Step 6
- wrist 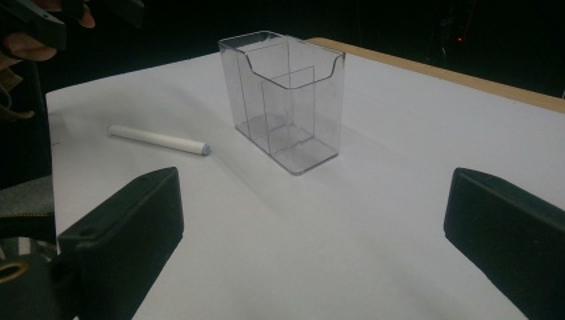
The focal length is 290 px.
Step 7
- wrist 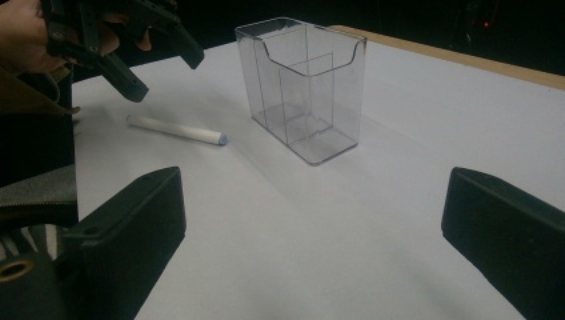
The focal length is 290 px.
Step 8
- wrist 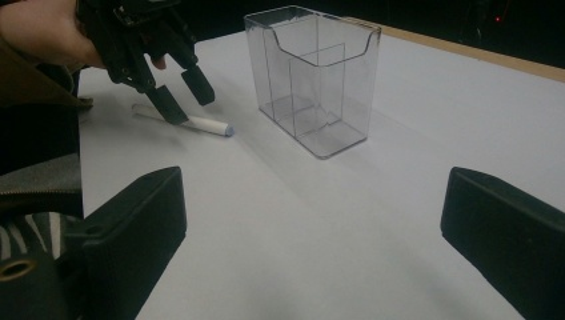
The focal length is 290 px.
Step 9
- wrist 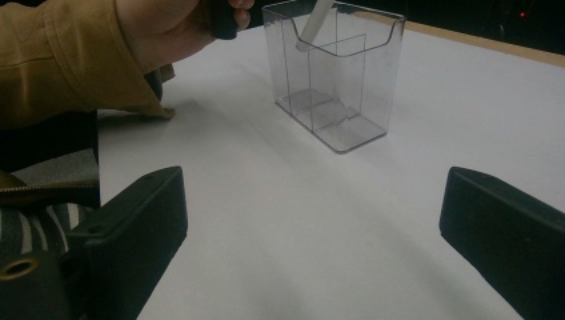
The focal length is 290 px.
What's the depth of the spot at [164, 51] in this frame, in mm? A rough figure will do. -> Roughly 290 millimetres.
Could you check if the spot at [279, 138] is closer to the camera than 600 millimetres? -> Yes.
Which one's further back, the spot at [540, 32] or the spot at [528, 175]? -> The spot at [540, 32].
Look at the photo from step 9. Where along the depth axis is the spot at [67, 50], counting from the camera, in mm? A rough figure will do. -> Roughly 267 millimetres.
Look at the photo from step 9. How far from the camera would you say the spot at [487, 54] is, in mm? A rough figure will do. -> Roughly 389 millimetres.
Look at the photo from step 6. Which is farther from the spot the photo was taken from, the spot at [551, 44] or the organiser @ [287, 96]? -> The spot at [551, 44].
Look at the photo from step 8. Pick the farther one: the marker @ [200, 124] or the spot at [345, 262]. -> The marker @ [200, 124].
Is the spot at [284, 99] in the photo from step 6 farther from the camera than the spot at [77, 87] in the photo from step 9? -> No.
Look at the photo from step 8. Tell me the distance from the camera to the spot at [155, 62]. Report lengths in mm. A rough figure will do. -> Roughly 318 millimetres.
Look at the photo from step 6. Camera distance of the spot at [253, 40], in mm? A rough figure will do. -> Roughly 309 millimetres.
